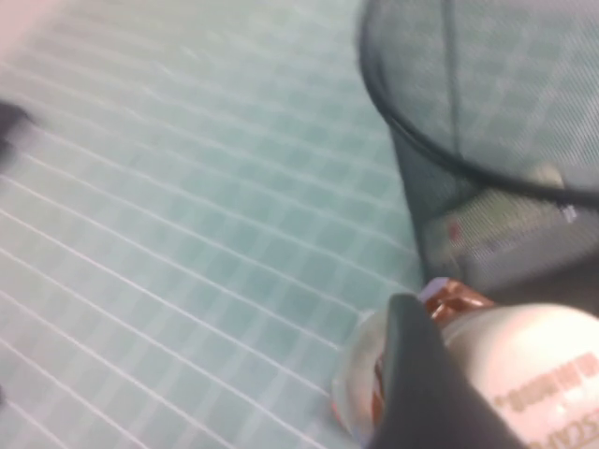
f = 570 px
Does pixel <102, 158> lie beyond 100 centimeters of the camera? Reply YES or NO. NO.
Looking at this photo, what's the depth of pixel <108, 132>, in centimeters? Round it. 69 centimeters.
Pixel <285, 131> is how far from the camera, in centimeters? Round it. 63 centimeters.
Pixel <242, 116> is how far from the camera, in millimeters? 656 millimeters.
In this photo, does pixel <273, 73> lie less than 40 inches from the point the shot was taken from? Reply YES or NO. YES.
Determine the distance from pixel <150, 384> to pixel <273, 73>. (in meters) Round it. 0.38 meters.
